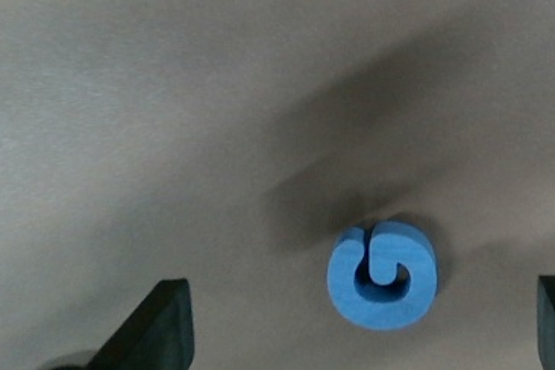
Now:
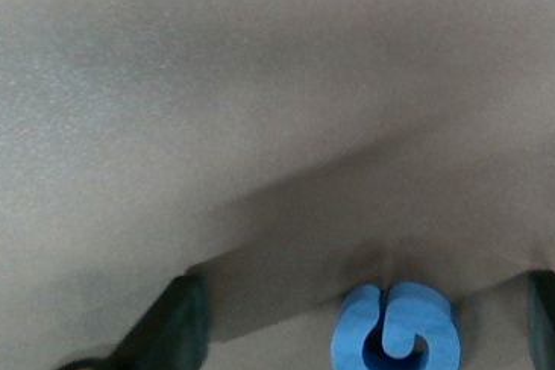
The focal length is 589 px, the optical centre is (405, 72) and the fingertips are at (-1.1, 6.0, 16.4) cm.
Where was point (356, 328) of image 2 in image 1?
[346, 263]
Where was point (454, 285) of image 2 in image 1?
[428, 219]
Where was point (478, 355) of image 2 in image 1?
[454, 276]
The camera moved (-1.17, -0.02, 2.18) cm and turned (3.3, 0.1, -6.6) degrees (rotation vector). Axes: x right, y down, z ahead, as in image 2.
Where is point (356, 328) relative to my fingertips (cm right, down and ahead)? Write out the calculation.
Match in image 1: (346, 263)
Lens distortion: small
Without the rotation = (346, 263) rotated by (-3.3, -0.1, 6.6) degrees = (320, 293)
Shift in x = 320 - 356 = -36 px
Pixels from centre = 320 - 405 = -85 px
Depth = (focal length * move right - pixels from centre * move ahead) / shift = (589 * (-1.17) - (-85) * 2.18) / (-36) = (-689.13 - (-185.3)) / (-36) = -503.83 / (-36) = 14.0 cm
Right of the camera = (x - centre x) * depth / focal length = (356 - 405) * 14.0 / 589 = -1.2 cm
Down from the camera = (y - centre y) * depth / focal length = (328 - 72) * 14.0 / 589 = 6.1 cm
Offset = (right, down, depth) - fingertips = (-1.2, 6.1, 14.0) - (-1.1, 6.0, 16.4) = (-0.1, 0.1, -2.4) cm
Between the fingers? yes
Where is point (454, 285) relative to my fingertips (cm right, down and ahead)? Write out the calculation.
Match in image 1: (428, 219)
Lens distortion: small
Without the rotation = (428, 219) rotated by (-3.3, -0.1, 6.6) degrees = (408, 257)
Shift in x = 408 - 454 = -46 px
Pixels from centre = 408 - 405 = 3 px
Depth = (focal length * move right - pixels from centre * move ahead) / shift = (589 * (-1.17) - 3 * 2.18) / (-46) = (-689.13 - 6.54) / (-46) = -695.67 / (-46) = 15.1 cm
Right of the camera = (x - centre x) * depth / focal length = (454 - 405) * 15.1 / 589 = 1.3 cm
Down from the camera = (y - centre y) * depth / focal length = (285 - 72) * 15.1 / 589 = 5.5 cm
Offset = (right, down, depth) - fingertips = (1.3, 5.5, 15.1) - (-1.1, 6.0, 16.4) = (2.4, -0.5, -1.3) cm
Between the fingers? maybe
